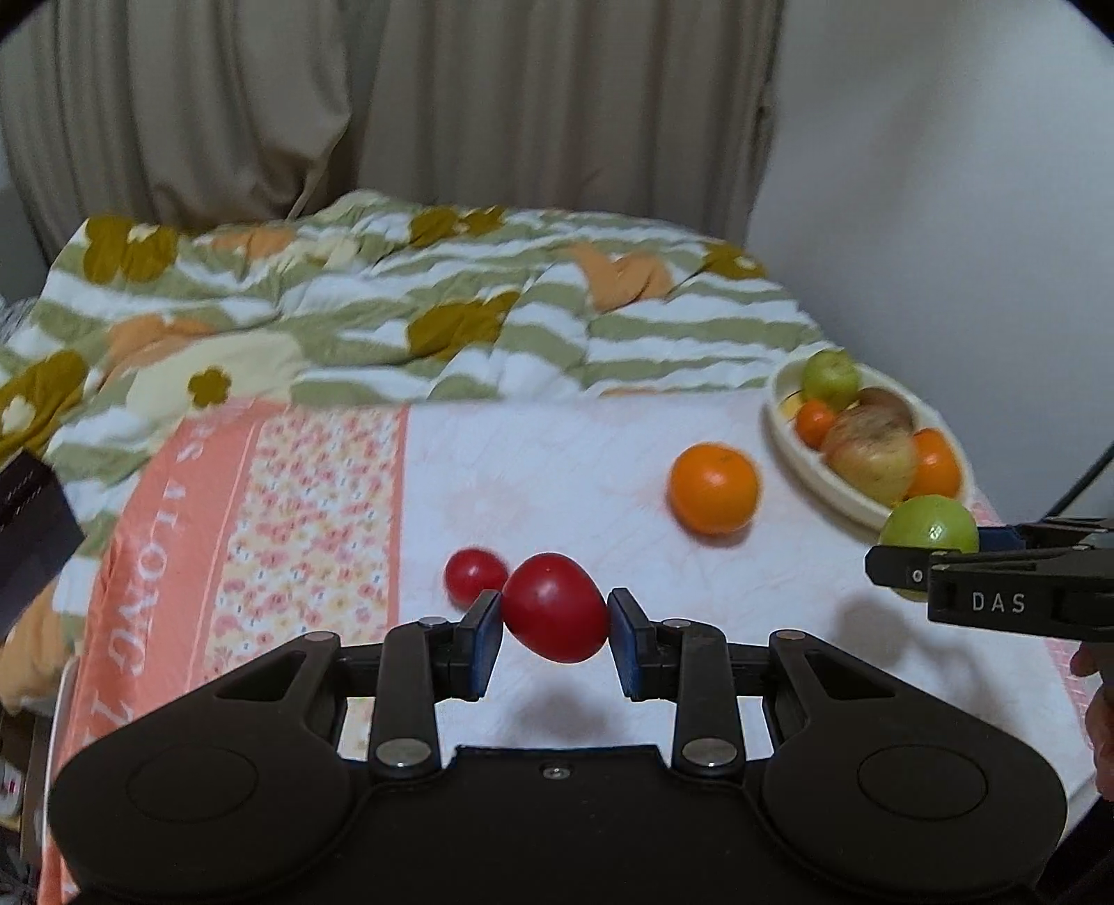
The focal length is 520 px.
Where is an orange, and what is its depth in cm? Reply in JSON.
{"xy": [714, 491], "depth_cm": 28.5}
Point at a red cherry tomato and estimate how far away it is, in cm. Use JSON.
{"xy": [555, 610], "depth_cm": 14.0}
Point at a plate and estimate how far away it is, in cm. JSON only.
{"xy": [783, 381], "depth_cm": 39.4}
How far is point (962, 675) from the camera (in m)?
0.246
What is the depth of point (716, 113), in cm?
111.9
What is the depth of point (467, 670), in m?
0.105
